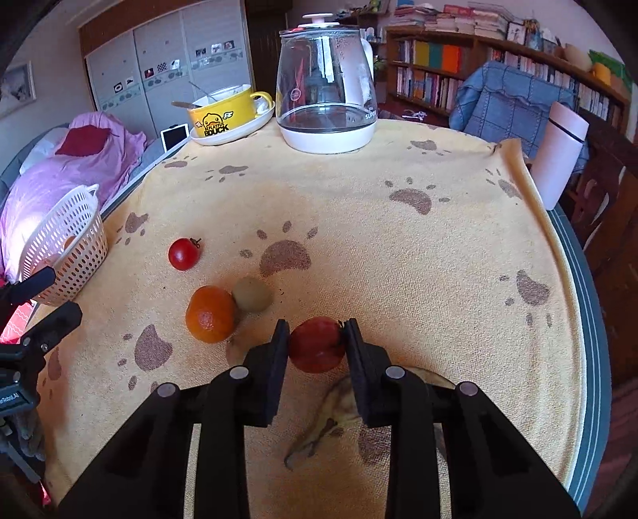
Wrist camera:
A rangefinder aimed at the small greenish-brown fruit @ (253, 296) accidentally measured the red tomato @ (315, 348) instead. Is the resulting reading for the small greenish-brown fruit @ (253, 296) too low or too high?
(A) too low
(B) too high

A

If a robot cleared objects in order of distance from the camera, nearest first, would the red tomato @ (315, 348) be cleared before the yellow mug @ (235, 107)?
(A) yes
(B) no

A

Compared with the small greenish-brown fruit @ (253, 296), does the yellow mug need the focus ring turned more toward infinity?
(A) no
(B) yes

B

